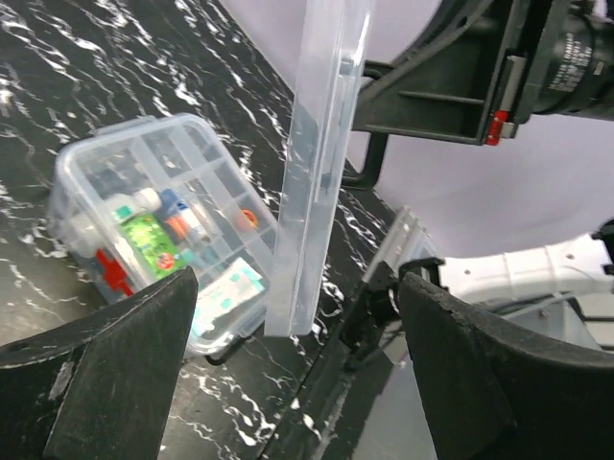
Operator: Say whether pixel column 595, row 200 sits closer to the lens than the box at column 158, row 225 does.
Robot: No
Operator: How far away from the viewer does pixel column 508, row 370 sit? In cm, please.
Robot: 7.1
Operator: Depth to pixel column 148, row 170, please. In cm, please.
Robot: 34.2
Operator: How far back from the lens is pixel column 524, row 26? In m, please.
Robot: 0.199
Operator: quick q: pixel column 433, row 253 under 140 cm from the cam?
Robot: Yes
